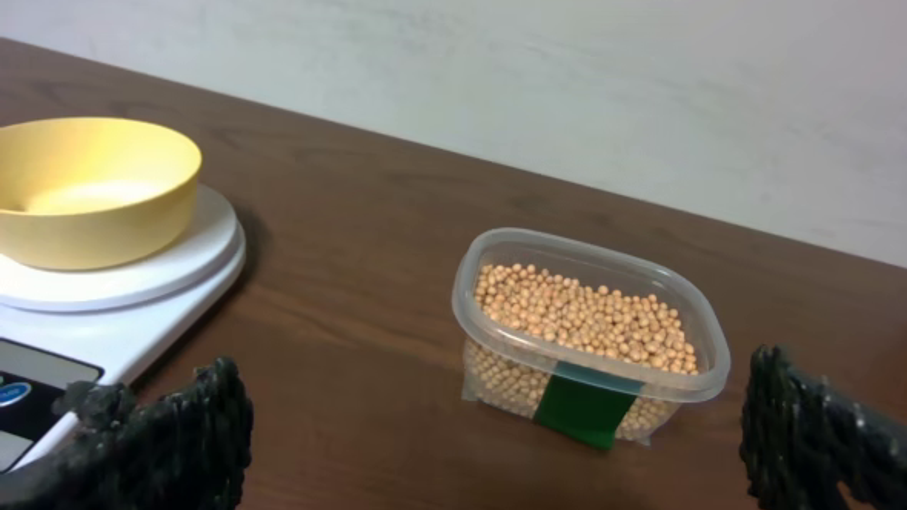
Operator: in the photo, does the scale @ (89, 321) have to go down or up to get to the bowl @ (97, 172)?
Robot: up
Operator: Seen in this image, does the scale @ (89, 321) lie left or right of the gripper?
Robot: left
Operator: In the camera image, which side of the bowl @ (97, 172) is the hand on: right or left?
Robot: right
